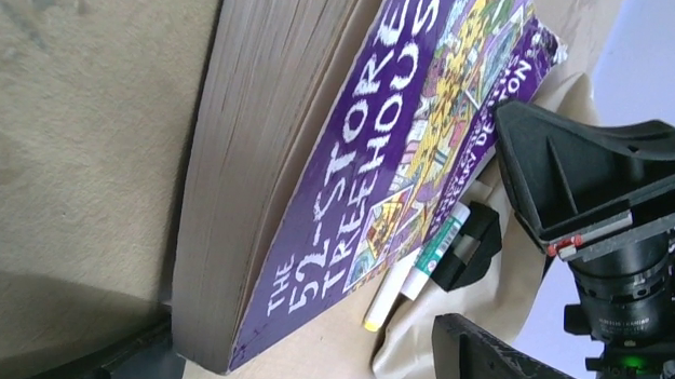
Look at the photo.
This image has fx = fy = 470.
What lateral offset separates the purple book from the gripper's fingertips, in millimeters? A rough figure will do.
The left-right offset of the purple book with respect to the end effector is 48 millimeters right.
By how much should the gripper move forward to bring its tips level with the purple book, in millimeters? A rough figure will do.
The approach depth from the fingertips to the purple book is about 69 millimeters.
